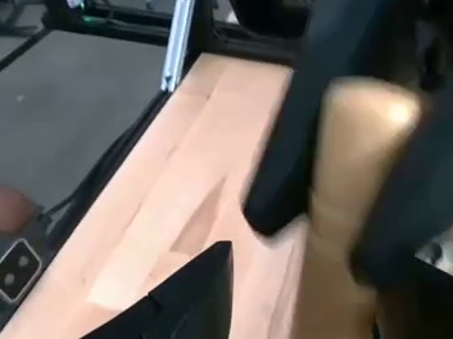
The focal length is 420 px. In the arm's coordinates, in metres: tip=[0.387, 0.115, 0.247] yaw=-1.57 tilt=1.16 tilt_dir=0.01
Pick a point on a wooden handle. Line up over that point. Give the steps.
Wooden handle: at (370, 108)
Where the gripper would land: (308, 255)
Offset right in the image: about 0.006 m
Offset up in the image: about -0.009 m, after correcting for the viewing angle (in raw pixels, the point is above the landing spot)
Image right, in the arm's axes = (cos(yaw), sin(yaw)) = (cos(-1.57), sin(-1.57)) = (0.001, -1.000)
Image up, in the arm's axes = (-sin(yaw), cos(yaw)) = (1.000, 0.001)
Move = offset right * image right + offset up * image up = 0.006 * (0.001, -1.000) + (-0.009) * (1.000, 0.001) = (-0.009, -0.006) m
Target = tip + move = (0.387, 0.115) + (-0.009, -0.006) = (0.378, 0.109) m
Distance to move = sqrt((-0.009)^2 + (-0.006)^2) = 0.011 m
Lined up before moving (within 0.02 m)? 0.011 < 0.02, so yes
